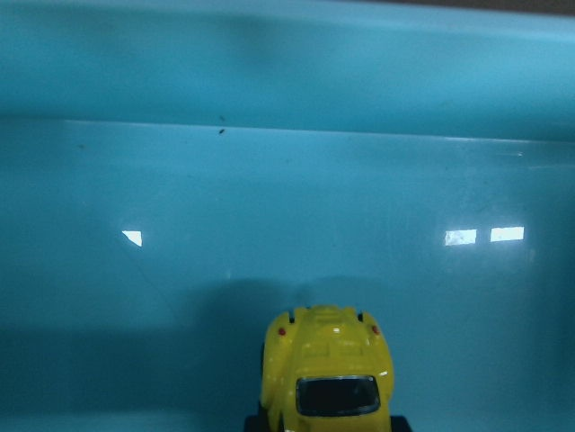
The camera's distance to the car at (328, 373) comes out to 125 mm.
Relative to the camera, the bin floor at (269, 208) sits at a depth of 182 mm.
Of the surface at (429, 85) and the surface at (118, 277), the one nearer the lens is the surface at (429, 85).
